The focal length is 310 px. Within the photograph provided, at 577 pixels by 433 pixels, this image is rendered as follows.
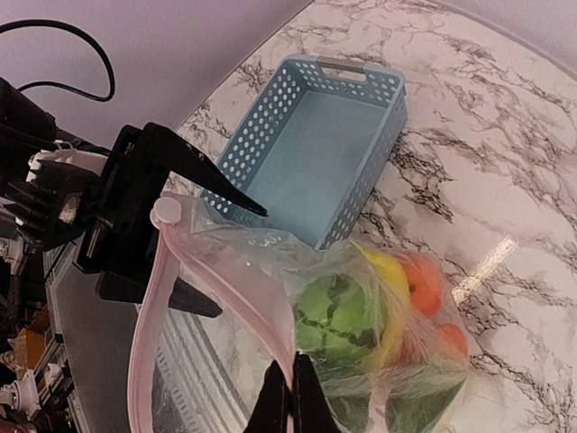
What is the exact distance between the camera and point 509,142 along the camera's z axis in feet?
1.08

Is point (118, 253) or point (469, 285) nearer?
point (118, 253)

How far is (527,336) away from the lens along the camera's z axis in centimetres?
25.8

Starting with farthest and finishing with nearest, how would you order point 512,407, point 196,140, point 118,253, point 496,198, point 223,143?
point 196,140 > point 223,143 > point 496,198 > point 512,407 > point 118,253

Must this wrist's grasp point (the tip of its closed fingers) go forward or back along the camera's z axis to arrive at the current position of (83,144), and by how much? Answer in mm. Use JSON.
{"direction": "forward", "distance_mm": 111}

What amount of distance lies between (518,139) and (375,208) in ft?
0.75

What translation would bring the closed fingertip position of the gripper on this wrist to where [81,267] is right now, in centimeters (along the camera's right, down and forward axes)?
(-13.1, -1.7, 7.8)

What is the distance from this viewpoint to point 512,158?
12.73 inches

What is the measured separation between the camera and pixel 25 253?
40.31 inches

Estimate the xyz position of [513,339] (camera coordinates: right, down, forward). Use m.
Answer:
(0.265, 0.143, 0.266)

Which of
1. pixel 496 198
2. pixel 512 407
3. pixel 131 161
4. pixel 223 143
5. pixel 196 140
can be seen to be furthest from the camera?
pixel 196 140

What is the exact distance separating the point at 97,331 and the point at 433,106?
81.8 centimetres

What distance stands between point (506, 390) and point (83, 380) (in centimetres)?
86.6

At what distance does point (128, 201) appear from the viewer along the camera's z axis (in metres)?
0.17

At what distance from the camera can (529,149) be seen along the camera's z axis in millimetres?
313

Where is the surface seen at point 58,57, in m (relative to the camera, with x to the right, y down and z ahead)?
(-0.457, -0.321, 0.467)

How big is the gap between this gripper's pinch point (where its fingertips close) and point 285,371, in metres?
0.01

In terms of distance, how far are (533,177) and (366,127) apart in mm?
251

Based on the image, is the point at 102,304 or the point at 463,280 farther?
the point at 102,304

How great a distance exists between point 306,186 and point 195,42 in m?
0.45

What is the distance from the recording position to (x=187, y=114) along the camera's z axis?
28.33 inches

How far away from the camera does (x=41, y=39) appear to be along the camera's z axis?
16.56 inches

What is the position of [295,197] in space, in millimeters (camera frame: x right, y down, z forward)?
(21, -25, 463)

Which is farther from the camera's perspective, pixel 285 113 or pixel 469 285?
pixel 285 113

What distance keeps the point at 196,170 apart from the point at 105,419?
2.303 ft

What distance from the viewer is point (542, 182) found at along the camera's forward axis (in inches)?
11.63

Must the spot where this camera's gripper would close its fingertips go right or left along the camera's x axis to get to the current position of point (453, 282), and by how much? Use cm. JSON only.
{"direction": "right", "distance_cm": 20.3}
